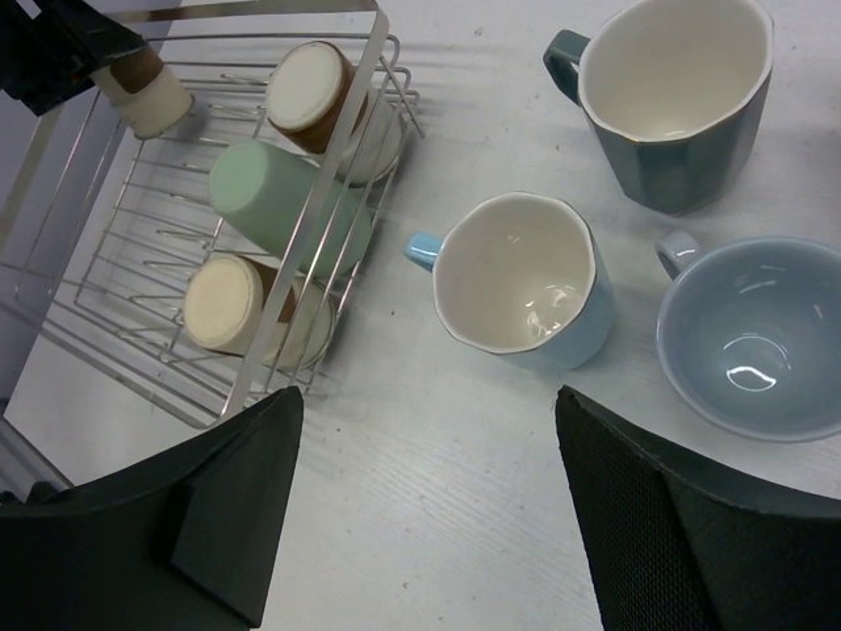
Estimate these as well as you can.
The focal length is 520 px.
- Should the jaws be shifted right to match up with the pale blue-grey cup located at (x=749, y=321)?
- Yes.
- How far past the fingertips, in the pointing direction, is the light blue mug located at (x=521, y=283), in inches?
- I'd say 5.5 in.
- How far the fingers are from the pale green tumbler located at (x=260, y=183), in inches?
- It's 8.7 in.
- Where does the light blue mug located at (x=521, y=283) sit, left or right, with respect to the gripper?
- For the light blue mug located at (x=521, y=283), it's right.
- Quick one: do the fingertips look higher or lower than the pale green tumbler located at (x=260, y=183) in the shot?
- In the shot, the fingertips appear lower than the pale green tumbler located at (x=260, y=183).
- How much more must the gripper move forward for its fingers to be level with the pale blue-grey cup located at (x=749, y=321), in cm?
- 8.5 cm forward.
